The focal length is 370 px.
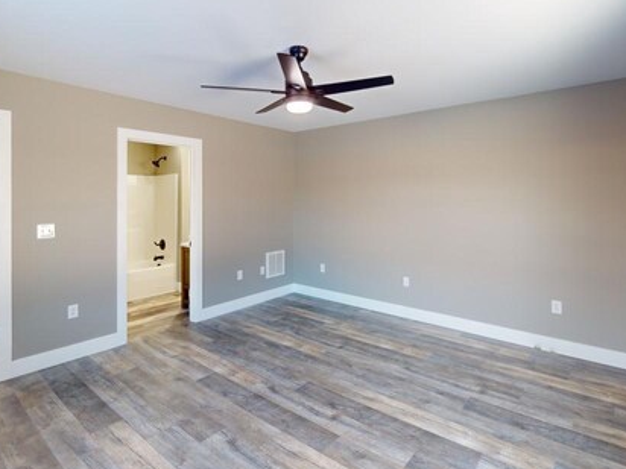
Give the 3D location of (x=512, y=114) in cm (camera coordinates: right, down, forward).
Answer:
(198, -119, 360)

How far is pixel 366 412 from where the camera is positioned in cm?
255

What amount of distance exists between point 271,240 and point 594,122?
12.8 feet

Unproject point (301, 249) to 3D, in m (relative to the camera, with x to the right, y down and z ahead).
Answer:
(-0.17, 0.23, 5.62)

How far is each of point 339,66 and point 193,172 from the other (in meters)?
2.29

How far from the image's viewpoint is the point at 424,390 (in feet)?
9.26

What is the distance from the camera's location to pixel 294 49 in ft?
8.12

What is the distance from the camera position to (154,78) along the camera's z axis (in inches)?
123

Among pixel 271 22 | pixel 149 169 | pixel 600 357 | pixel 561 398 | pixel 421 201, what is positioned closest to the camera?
pixel 271 22

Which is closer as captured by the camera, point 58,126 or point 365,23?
point 365,23

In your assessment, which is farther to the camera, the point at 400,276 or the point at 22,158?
the point at 400,276

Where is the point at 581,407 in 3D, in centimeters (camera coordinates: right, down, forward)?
(187, 120, 256)

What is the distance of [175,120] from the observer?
13.4 feet

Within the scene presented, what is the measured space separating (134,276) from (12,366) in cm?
232

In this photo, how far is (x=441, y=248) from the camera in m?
4.22

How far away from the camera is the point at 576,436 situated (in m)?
2.25

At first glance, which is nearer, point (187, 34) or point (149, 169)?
point (187, 34)

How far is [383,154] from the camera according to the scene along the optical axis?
4.64 m

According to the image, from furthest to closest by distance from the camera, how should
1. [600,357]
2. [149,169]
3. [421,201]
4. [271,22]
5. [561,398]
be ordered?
[149,169], [421,201], [600,357], [561,398], [271,22]

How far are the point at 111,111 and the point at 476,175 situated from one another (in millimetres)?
3742

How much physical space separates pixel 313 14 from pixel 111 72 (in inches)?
74.1

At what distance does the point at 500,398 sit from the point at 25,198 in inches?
161

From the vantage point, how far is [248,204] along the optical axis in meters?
5.00
